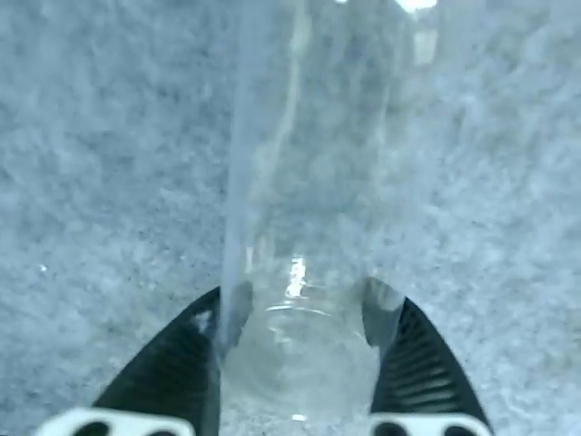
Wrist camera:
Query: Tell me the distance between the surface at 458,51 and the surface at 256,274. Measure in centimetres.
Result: 8
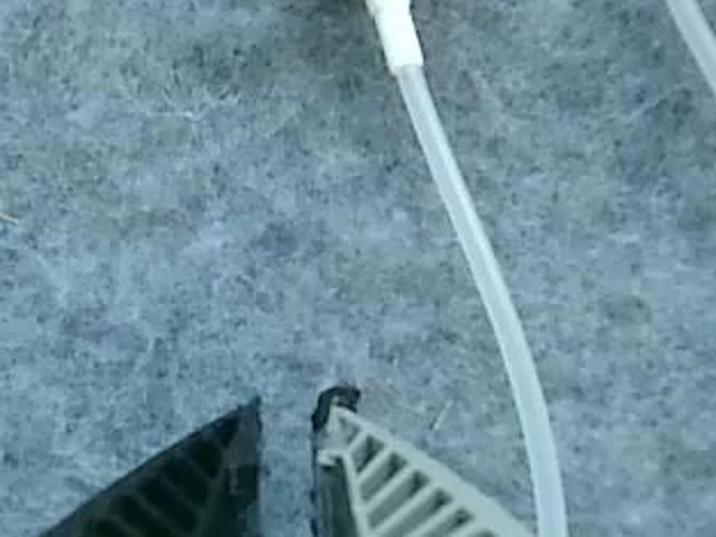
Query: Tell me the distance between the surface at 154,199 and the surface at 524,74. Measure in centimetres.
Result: 5
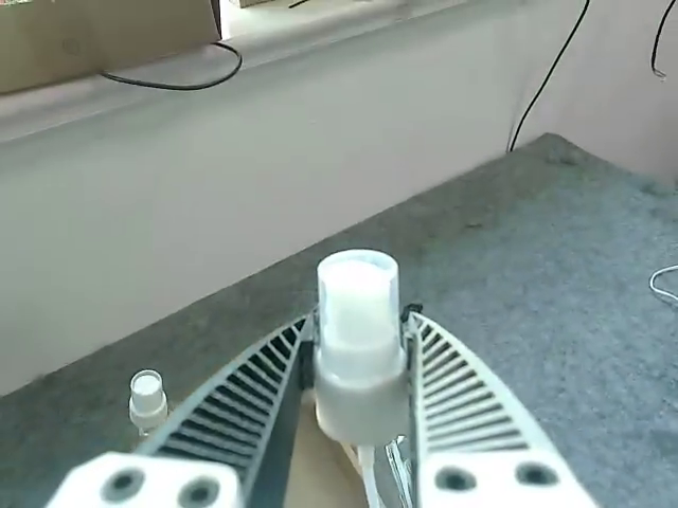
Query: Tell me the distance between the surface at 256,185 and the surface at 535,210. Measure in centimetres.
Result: 35
